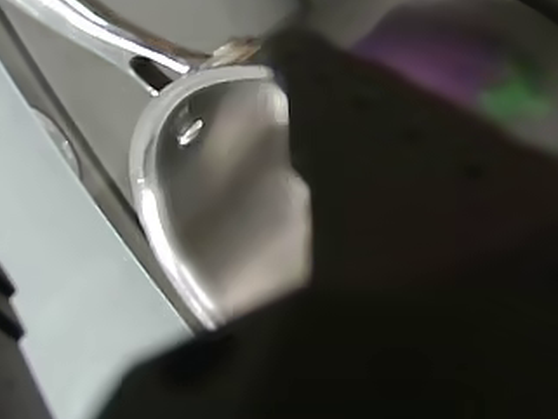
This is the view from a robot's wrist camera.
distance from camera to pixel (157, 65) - 288 millimetres
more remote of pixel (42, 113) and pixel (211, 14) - Pixel (42, 113)
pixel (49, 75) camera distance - 517 millimetres
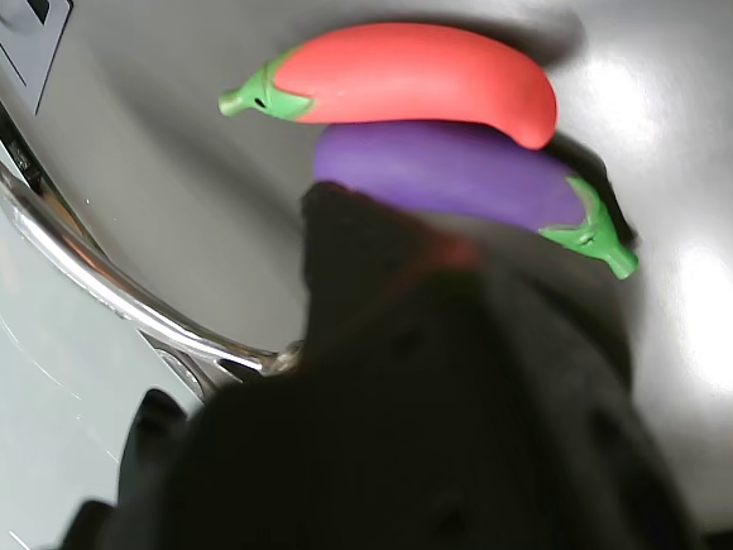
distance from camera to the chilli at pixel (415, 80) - 174 millimetres
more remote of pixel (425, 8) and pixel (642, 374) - Pixel (642, 374)
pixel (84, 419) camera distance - 434 millimetres
